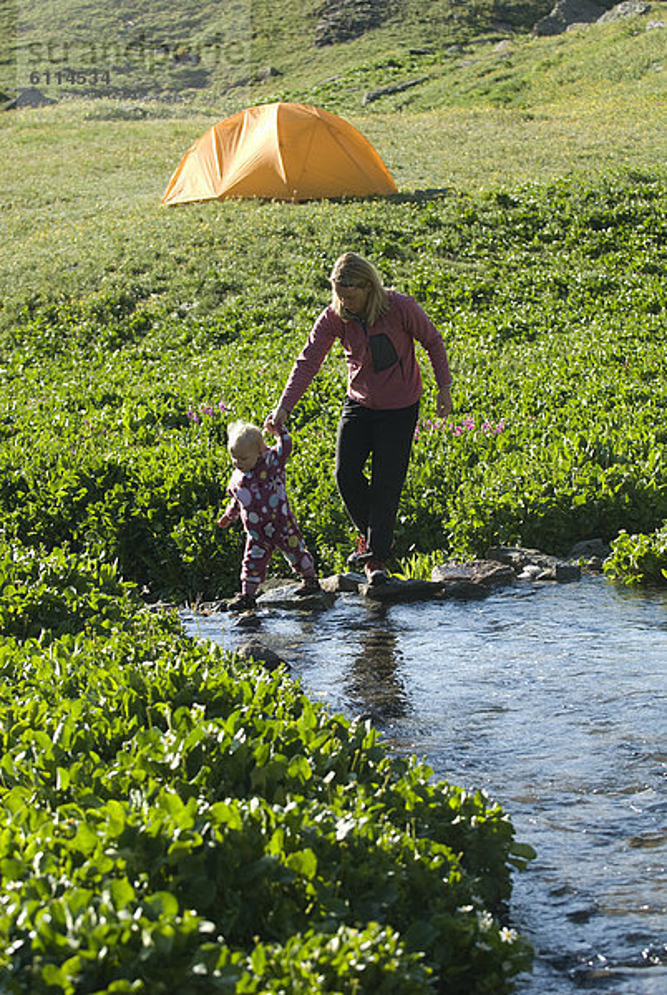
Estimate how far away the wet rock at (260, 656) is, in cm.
1337.5
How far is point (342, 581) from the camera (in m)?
17.888
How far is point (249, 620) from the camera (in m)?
16.369
